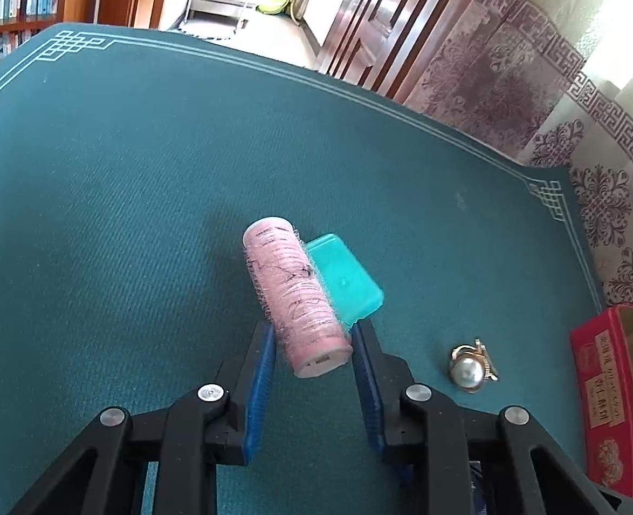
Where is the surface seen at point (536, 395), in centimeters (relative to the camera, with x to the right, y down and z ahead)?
(17.1, 10.9, 20.0)

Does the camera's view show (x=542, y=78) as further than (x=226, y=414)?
Yes

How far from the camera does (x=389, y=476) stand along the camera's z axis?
13.6 centimetres

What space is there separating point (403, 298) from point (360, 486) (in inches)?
4.51

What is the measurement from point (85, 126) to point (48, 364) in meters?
0.163

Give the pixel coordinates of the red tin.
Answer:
(607, 391)

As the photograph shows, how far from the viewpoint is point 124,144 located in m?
0.183

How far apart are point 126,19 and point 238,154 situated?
1079 millimetres

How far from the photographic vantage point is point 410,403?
0.251 feet

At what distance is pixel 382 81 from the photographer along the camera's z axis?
0.584m

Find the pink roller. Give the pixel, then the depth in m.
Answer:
(297,297), 0.127 m

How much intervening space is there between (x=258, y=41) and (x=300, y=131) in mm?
2898

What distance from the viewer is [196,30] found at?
2.215 m

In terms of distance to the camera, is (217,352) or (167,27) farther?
(167,27)

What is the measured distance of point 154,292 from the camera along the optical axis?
0.145m

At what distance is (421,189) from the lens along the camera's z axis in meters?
0.277

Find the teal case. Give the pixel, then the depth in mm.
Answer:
(342,282), 169 mm

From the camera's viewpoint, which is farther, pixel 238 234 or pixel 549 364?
pixel 549 364

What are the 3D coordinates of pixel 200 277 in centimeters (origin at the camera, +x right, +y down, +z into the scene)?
(-5.8, 1.0, 15.9)

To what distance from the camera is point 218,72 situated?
26.5 centimetres
